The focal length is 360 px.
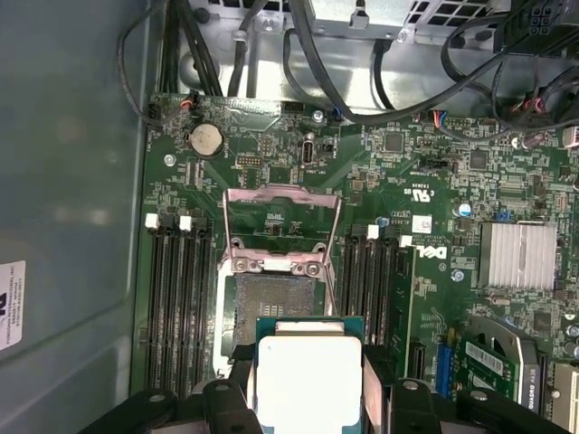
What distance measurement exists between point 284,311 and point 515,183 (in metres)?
0.18

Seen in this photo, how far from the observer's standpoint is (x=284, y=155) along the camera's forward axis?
237 millimetres

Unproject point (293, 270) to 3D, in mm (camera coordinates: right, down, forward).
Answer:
(3, 32, 232)

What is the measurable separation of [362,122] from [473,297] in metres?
0.14

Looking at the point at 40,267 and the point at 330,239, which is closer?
the point at 40,267

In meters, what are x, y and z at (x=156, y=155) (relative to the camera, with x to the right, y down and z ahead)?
(-0.088, -0.043, 0.234)

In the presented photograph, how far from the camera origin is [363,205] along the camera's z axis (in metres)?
0.24

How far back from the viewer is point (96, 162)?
177 millimetres

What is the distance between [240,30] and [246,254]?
0.15 meters

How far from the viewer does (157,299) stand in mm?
232

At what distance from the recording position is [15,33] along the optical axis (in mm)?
116

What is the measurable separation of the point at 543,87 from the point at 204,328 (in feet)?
0.89

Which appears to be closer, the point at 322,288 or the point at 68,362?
the point at 68,362

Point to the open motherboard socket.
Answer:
(270, 312)

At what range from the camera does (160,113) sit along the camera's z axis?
234 mm

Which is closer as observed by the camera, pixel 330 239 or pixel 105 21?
pixel 105 21

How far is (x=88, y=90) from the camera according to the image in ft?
0.54

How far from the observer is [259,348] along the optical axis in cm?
13.9
